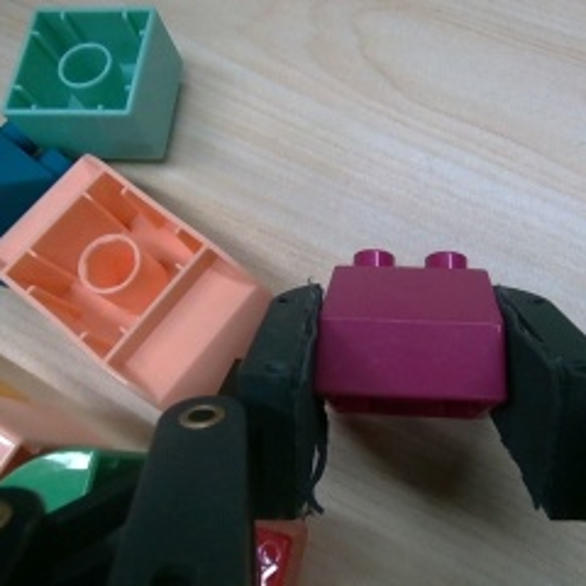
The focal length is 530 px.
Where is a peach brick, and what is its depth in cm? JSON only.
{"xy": [123, 294], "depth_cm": 10.8}
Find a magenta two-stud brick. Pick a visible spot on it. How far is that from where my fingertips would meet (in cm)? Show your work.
Where the fingertips would meet: pixel (402, 323), depth ~ 11.2 cm
Magenta two-stud brick: pixel (411, 350), depth ~ 8.1 cm
Forward = object depth - fingertip depth = 8.1 - 11.2 = -3.1 cm
Right of the fingertips ~ -0.1 cm
Down from the fingertips ~ 0.2 cm
Distance = sqrt(forward**2 + right**2 + down**2) = sqrt((-3.1)**2 + (-0.1)**2 + 0.2**2) = 3.1 cm
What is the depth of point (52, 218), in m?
0.112
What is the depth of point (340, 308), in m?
0.085
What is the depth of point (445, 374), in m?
0.081
